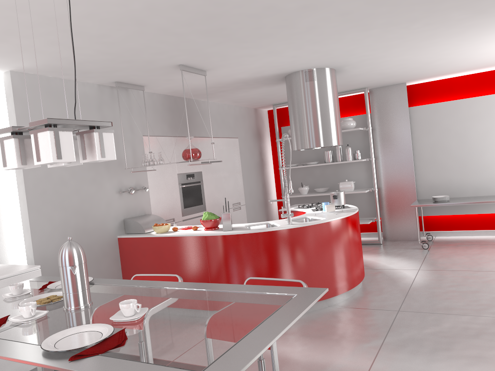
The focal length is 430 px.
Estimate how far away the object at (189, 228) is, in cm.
487.6
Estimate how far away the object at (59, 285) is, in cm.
212.3
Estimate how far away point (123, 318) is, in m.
1.522
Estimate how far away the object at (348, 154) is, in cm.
709.4
